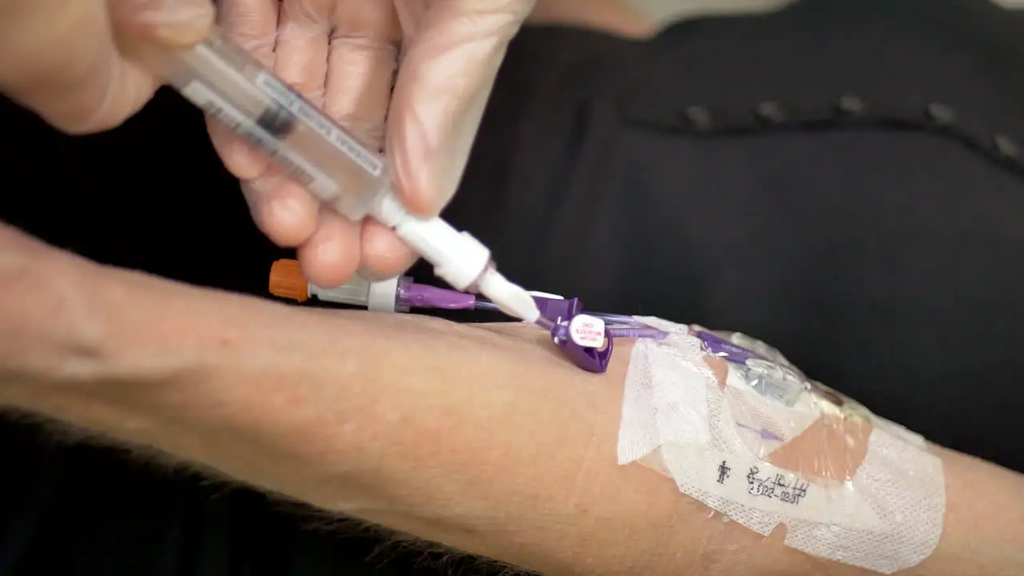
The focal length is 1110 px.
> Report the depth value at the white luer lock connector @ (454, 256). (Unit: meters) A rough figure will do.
0.30 meters
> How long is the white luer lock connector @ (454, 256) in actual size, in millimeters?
54 millimeters
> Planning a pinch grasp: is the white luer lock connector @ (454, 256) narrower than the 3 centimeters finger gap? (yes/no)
yes
